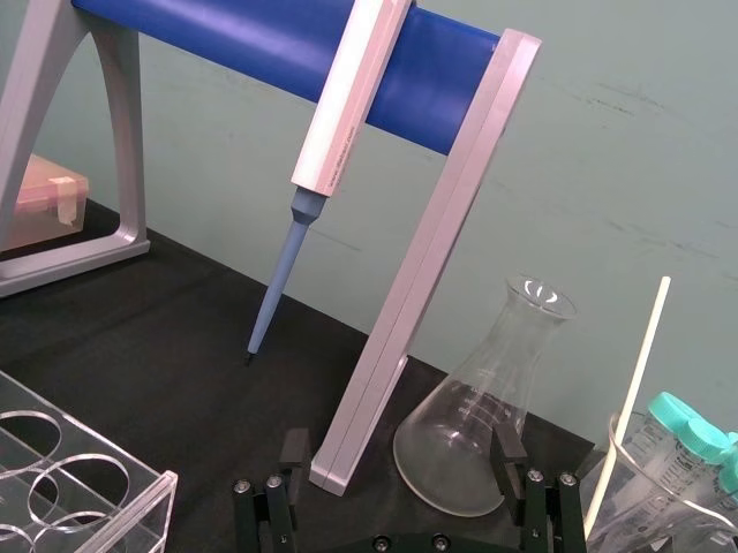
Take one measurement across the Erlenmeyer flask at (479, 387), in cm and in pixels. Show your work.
True size ≈ 15.4 cm
Edges: (433, 505), (523, 276)
Size in the image = √((523 − 433)² + (505 − 276)²) = 246 px
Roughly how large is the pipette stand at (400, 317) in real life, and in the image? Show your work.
True size ≈ 27.6 cm
Edges: (325, 489), (525, 35)
Size in the image = √((525 − 325)² + (489 − 35)²) = 496 px
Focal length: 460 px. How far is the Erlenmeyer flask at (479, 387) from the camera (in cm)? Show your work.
Depth = focal length × true size ÷ size in the image = 460 × 15.4 ÷ 246 = 28.8 cm
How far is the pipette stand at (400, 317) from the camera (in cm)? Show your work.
Depth = focal length × true size ÷ size in the image = 460 × 27.6 ÷ 496 = 25.6 cm
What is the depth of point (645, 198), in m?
0.550
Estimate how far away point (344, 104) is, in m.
0.223
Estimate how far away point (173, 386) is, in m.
0.308
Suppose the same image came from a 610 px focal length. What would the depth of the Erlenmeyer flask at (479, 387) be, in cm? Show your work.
Depth = focal length × true size ÷ size in the image = 610 × 15.4 ÷ 246 = 38.2 cm
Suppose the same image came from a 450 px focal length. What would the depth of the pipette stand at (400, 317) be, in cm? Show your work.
Depth = focal length × true size ÷ size in the image = 450 × 27.6 ÷ 496 = 25.0 cm
